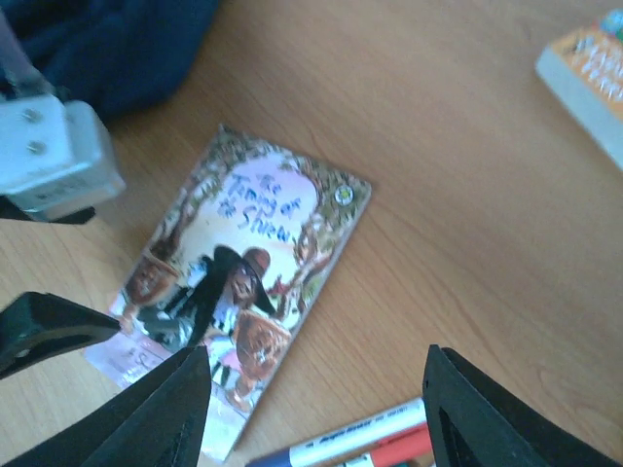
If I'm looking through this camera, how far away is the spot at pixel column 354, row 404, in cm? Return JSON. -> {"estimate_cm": 23.7}
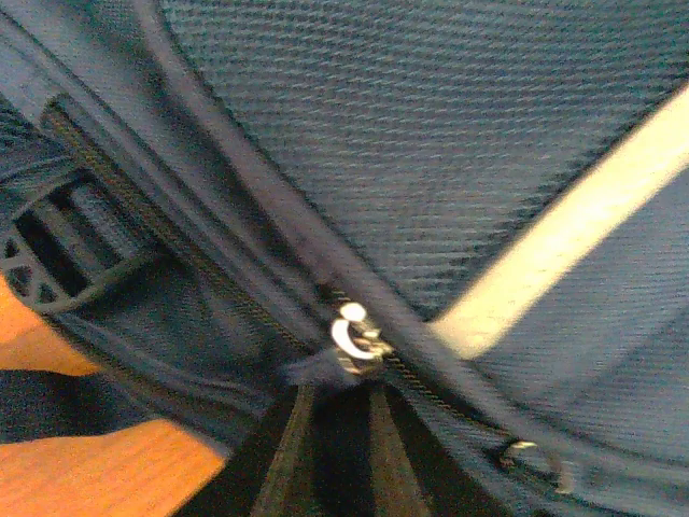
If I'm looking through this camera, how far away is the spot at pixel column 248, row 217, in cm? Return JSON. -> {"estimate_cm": 9.1}
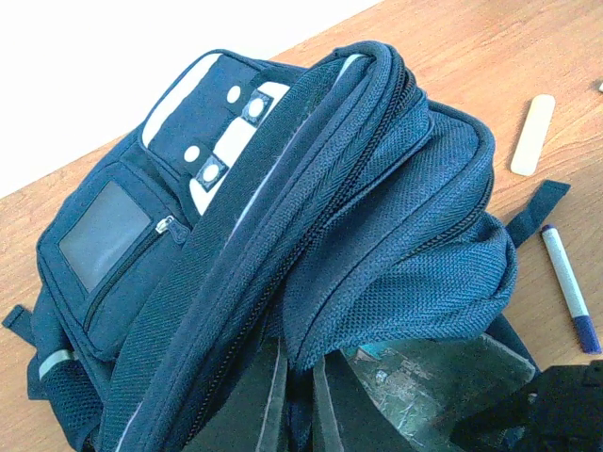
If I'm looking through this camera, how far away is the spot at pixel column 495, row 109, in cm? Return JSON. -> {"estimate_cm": 45.9}
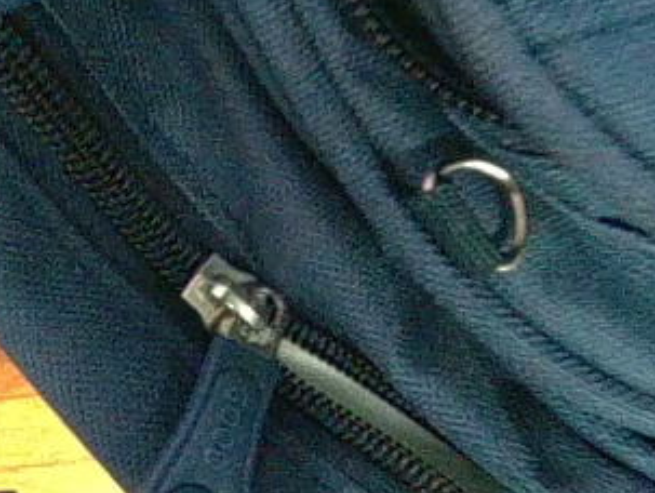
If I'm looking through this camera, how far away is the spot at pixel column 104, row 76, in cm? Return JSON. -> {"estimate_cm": 10.6}
